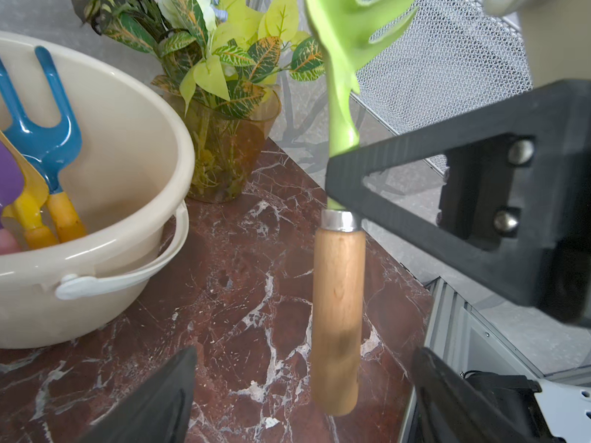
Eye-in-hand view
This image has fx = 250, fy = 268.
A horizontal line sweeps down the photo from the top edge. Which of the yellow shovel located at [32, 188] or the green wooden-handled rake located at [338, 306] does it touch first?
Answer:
The yellow shovel
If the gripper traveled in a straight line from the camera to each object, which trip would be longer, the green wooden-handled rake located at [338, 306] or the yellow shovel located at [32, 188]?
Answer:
The yellow shovel
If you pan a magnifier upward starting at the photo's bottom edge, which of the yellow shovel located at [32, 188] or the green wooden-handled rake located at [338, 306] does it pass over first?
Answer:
The green wooden-handled rake
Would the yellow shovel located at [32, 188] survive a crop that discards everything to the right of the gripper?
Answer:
Yes
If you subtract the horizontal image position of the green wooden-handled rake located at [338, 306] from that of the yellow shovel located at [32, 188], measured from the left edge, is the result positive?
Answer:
No
